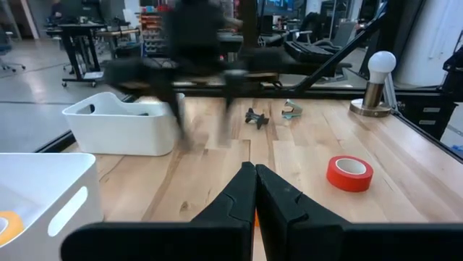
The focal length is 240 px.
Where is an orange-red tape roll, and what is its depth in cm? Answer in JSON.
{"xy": [349, 172], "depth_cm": 38.5}
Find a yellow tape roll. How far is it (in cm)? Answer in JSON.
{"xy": [11, 227], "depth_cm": 25.7}
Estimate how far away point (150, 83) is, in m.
0.24
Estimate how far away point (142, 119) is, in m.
0.41
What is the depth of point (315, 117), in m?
0.62
